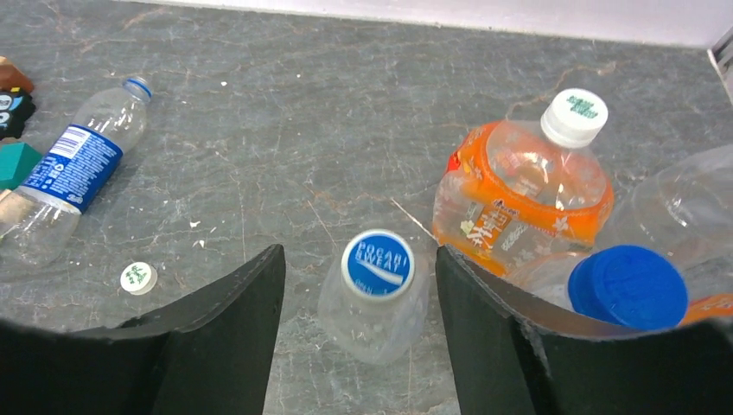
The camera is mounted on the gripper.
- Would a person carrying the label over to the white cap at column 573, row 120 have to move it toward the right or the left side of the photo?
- right
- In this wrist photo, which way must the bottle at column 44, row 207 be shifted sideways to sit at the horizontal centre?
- right
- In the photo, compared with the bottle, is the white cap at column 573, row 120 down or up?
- up
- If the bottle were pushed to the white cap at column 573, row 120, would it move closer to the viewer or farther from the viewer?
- closer
